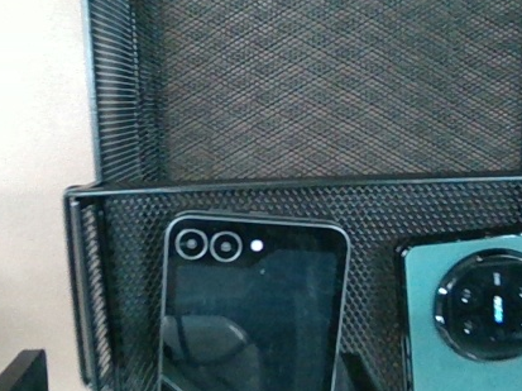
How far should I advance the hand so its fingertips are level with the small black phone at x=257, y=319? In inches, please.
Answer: 1.4 in.
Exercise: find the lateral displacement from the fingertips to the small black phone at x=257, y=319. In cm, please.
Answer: Right: 2.3 cm.
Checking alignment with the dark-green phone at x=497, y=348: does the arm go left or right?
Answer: Right.
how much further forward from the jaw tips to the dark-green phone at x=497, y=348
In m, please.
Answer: 0.029 m.
